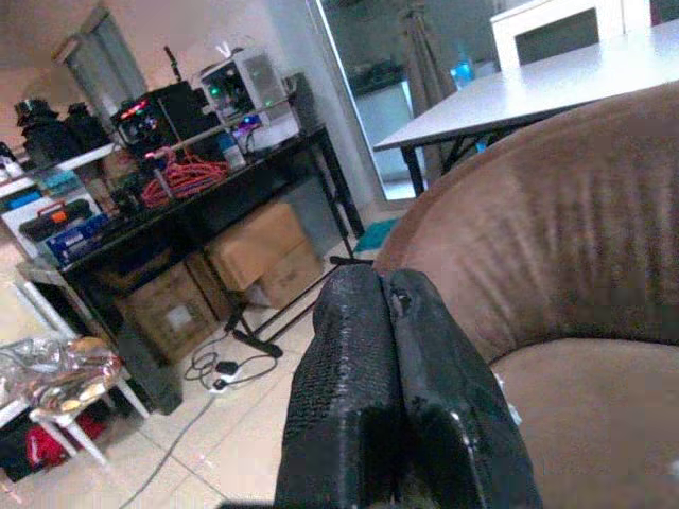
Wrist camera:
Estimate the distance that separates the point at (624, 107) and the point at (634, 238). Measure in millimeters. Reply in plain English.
~218 millimetres
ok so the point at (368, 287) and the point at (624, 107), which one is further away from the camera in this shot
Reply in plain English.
The point at (624, 107) lies farther out.
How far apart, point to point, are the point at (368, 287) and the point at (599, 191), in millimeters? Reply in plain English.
They're about 739 millimetres apart.
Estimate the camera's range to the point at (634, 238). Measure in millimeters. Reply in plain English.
I'd estimate 664 millimetres.
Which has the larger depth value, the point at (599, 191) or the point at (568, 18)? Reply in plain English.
The point at (568, 18) is the more distant one.
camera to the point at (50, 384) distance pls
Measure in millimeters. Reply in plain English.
Depth: 1454 millimetres.
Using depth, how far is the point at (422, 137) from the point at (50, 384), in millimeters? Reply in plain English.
It comes to 1456 millimetres.
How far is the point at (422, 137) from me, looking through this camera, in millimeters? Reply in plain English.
The camera is 1049 millimetres from the point at (422, 137).
